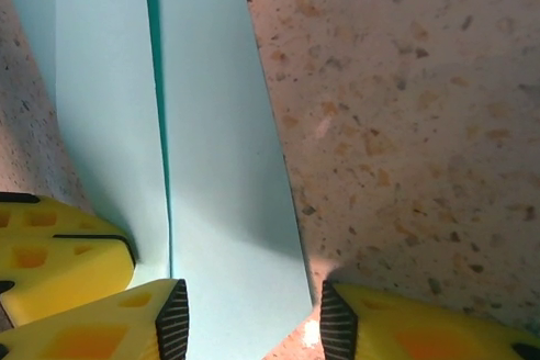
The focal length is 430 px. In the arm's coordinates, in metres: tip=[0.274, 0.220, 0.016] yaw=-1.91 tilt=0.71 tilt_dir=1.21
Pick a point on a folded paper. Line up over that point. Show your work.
Folded paper: pixel (216, 157)
Going straight down, the gripper lands at: (282, 276)
Error right in the picture ~ -0.018 m
Error up in the picture ~ 0.025 m
Picture right, in the arm's axes = (cos(yaw), sin(yaw)) = (cos(-1.91), sin(-1.91)) = (-0.333, -0.943)
Picture up, in the arm's axes = (-sin(yaw), cos(yaw)) = (0.943, -0.333)
Move = error right * picture right + error up * picture up = -0.018 * (-0.333, -0.943) + 0.025 * (0.943, -0.333) = (0.030, 0.009) m
Target = tip + move = (0.274, 0.220) + (0.030, 0.009) = (0.304, 0.229) m
Distance to move = sqrt(0.030**2 + 0.009**2) = 0.031 m
Already lined up (within 0.02 m)? 0.031 >= 0.02, so no
